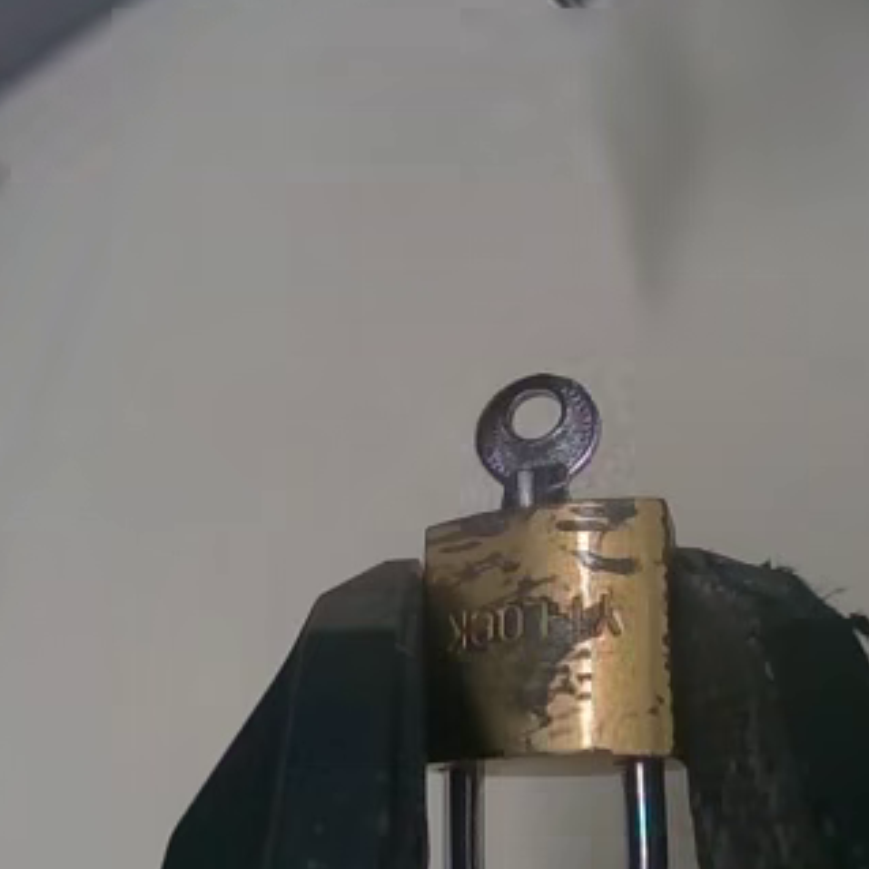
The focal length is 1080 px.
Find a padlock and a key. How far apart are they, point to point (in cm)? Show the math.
Padlock: pixel (551, 633), depth ≈ 9.1 cm
Key: pixel (532, 434), depth ≈ 10.6 cm
Gap in the image plane ≈ 1.8 cm
Depth gap = 10.6 - 9.1 = 1.5 cm
Distance = sqrt(gap in the image plane^2 + depth gap^2) = sqrt(1.8^2 + 1.5^2) = 2.3 cm
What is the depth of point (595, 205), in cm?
24.6
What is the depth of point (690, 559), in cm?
9.2
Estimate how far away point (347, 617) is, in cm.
8.3
